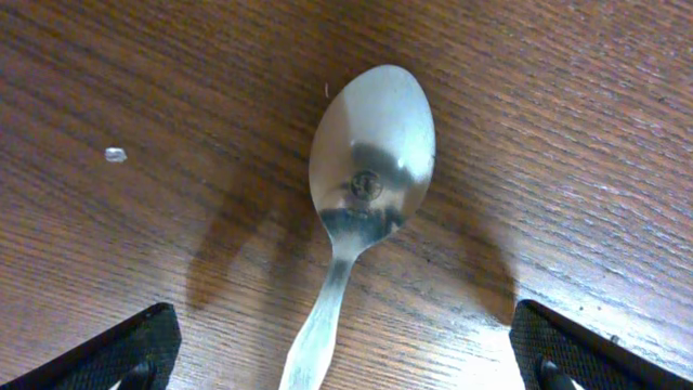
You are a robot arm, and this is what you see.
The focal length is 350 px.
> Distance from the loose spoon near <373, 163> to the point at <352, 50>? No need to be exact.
3 centimetres.
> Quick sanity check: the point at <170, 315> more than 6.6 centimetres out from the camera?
Yes.
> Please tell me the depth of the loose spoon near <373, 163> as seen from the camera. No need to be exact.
8 centimetres.
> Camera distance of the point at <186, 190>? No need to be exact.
9 centimetres.
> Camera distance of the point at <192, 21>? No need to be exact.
8 centimetres.
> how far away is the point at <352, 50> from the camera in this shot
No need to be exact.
8 centimetres.
